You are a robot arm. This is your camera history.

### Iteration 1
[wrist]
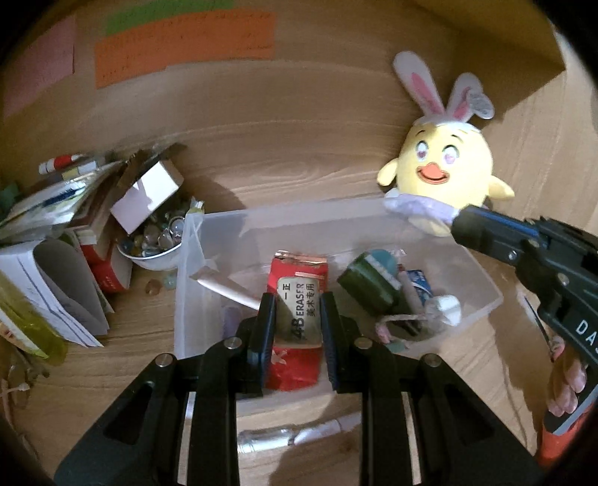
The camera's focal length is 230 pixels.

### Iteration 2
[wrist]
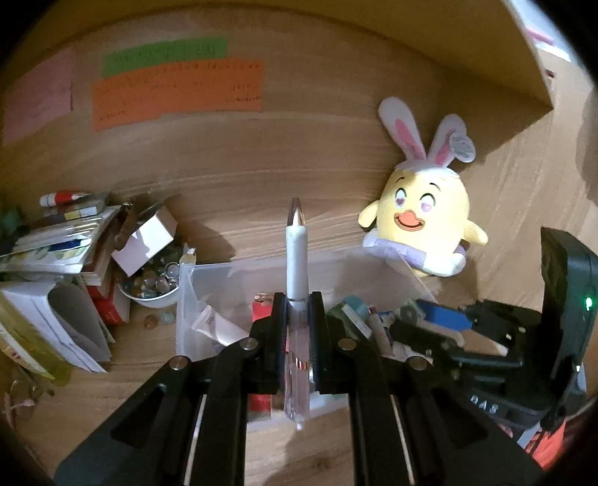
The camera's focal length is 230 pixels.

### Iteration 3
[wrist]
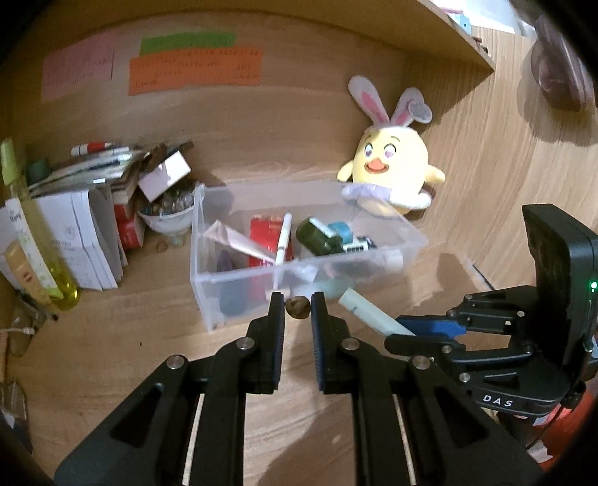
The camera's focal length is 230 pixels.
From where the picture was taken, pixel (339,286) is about twenty-four centimetres away.
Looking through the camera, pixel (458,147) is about thirty-two centimetres away.
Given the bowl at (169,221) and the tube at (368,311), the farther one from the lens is the bowl.
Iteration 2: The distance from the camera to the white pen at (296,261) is eleven centimetres.
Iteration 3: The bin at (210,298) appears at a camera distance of eighteen centimetres.
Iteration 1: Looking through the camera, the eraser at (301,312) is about eleven centimetres away.
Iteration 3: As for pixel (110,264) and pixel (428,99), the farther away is pixel (428,99).
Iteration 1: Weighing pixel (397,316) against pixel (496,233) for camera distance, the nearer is pixel (496,233).
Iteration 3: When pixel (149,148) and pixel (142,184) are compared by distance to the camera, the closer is pixel (142,184).
